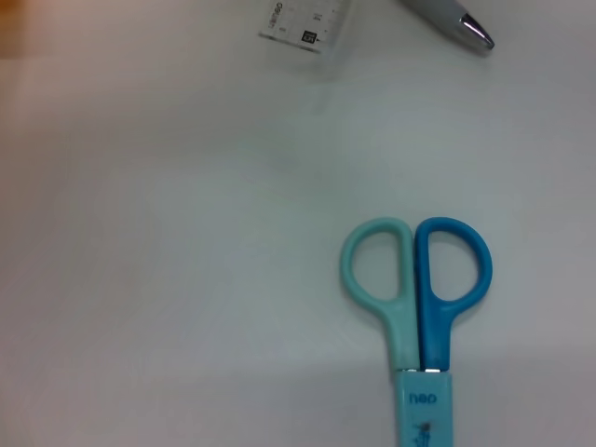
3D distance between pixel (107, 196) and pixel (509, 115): 15.9 centimetres.
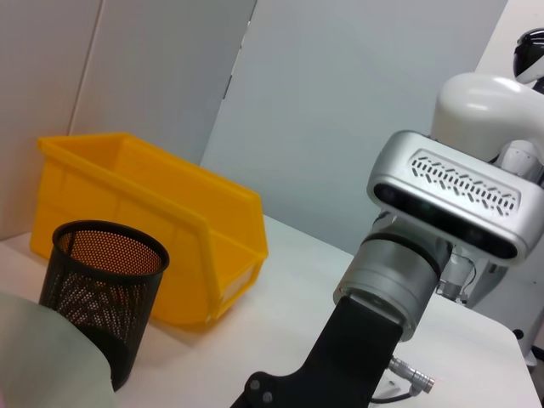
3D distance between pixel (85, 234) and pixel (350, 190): 63.2 centimetres.
